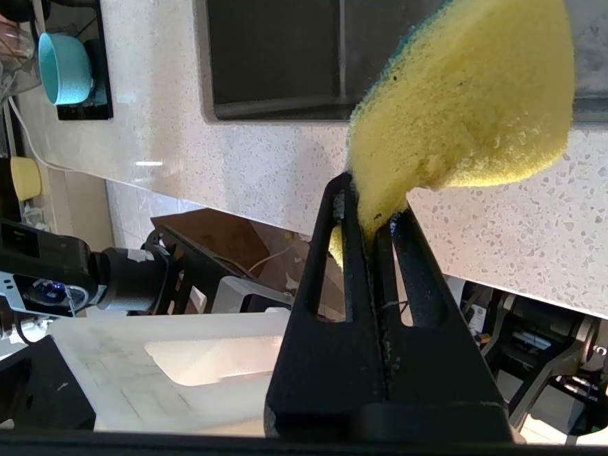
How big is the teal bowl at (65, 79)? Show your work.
Physical size ≈ 11.0 cm
Edge pixels: (62, 34), (68, 104)
Size in the image = √((68 − 62)² + (104 − 34)²) = 70 px
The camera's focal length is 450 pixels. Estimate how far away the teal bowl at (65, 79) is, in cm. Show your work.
Depth = focal length × physical size ÷ size in the image = 450 × 11.0 ÷ 70 = 70.7 cm
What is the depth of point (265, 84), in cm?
56.4
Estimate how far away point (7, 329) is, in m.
1.150
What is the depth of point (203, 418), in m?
0.253
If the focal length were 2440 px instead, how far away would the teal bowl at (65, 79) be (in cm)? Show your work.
Depth = focal length × physical size ÷ size in the image = 2440 × 11.0 ÷ 70 = 383.4 cm
